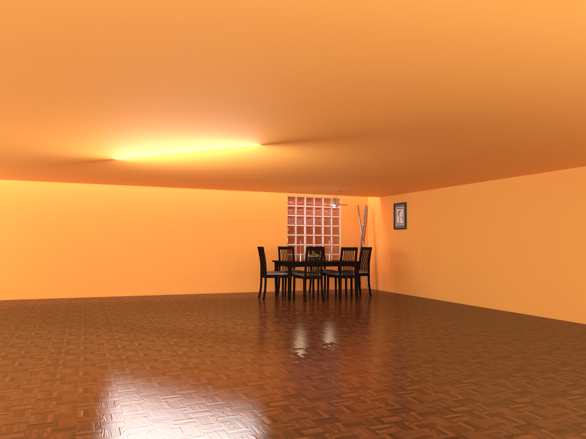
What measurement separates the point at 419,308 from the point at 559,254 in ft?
5.95

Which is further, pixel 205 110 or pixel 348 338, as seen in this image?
pixel 348 338

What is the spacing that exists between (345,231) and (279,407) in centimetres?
706

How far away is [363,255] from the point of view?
30.7ft

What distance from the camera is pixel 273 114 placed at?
3393 mm

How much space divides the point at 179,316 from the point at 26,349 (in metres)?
2.02

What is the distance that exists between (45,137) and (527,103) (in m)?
3.64

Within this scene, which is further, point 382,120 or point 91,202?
point 91,202

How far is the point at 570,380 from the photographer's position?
3203 mm

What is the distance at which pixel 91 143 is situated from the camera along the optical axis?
4.44 m

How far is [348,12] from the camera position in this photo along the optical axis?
1.89 meters

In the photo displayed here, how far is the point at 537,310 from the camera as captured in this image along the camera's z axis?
607 cm

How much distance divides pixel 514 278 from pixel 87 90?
5.51 metres

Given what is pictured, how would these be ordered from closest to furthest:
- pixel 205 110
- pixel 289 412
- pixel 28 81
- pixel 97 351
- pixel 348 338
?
1. pixel 289 412
2. pixel 28 81
3. pixel 205 110
4. pixel 97 351
5. pixel 348 338

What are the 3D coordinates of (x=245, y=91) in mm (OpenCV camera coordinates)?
(-272, -727, 2883)

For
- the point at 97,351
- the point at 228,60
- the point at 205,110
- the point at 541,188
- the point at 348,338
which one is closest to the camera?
the point at 228,60

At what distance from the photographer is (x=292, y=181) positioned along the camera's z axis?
7.06 m

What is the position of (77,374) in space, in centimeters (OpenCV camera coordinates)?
(-139, 100, 328)

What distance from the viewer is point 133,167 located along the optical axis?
5.86m

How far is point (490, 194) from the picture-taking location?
683 centimetres

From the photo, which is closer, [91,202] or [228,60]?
[228,60]

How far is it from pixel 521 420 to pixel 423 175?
418cm

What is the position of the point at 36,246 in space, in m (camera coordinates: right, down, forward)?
(-3.83, 0.40, 7.58)
